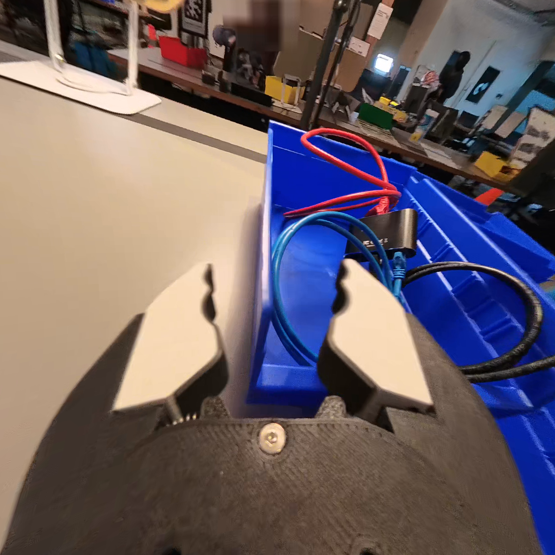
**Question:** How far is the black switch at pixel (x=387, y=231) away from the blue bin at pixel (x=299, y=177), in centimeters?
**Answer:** I'd say 14.4 cm.

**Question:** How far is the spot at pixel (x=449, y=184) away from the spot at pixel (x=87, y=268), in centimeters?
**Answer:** I'd say 499.7 cm.

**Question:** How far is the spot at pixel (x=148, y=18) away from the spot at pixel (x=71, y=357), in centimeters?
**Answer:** I'd say 522.5 cm.

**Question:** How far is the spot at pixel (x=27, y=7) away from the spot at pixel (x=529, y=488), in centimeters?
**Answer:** I'd say 467.5 cm.

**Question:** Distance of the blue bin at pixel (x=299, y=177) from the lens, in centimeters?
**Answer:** About 32.5 cm.

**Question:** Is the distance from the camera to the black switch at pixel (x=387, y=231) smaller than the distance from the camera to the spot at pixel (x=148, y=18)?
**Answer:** yes

